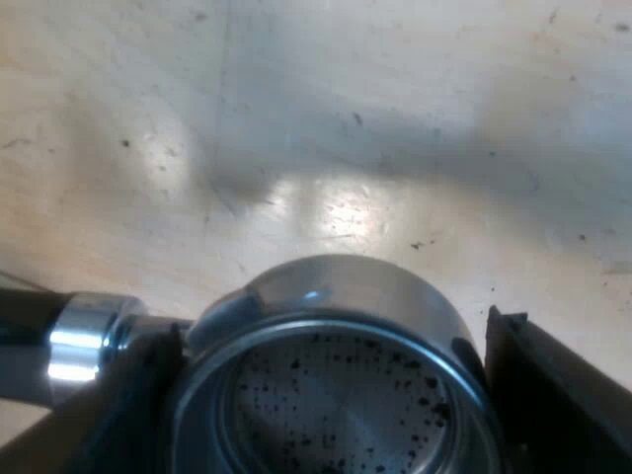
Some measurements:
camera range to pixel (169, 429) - 10.4 cm
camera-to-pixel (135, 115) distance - 26.9 cm
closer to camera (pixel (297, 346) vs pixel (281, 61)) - pixel (297, 346)
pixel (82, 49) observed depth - 26.9 cm
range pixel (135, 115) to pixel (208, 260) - 7.2 cm
